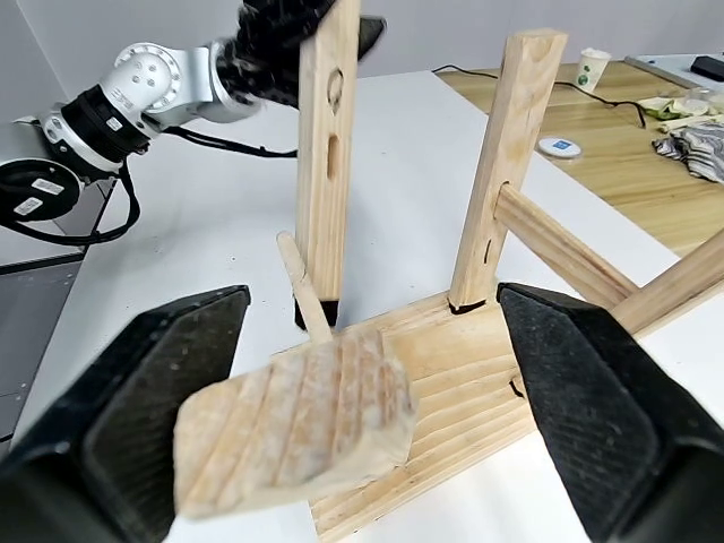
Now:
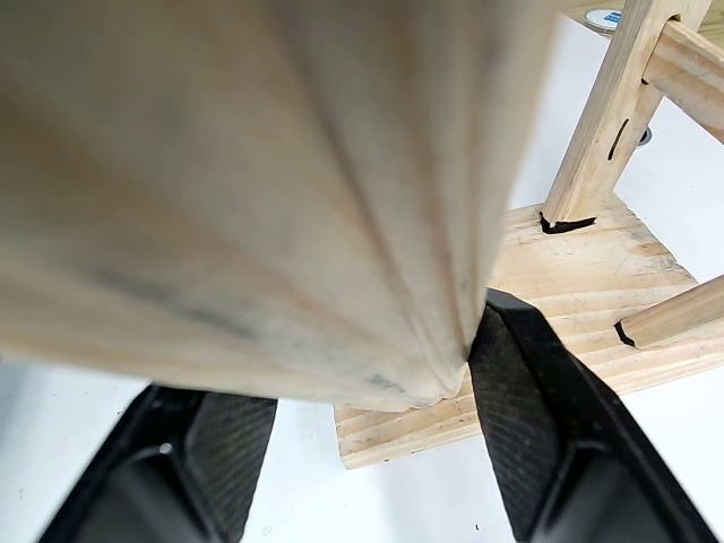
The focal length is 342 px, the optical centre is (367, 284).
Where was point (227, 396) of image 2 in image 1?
on the gripper
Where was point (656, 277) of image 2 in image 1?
hidden
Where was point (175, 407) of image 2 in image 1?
on the gripper
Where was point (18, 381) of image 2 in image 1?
hidden
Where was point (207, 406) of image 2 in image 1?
on the gripper
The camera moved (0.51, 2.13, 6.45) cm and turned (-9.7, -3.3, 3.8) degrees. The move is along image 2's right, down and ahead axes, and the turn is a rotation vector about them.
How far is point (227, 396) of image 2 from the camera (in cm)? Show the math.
Same point in image 1: it moves with the camera, so can't triangulate
Estimated depth ≈ 6.2 cm
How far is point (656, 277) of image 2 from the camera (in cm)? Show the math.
Same point in image 1: hidden, so can't triangulate
Estimated depth ≈ 22.1 cm
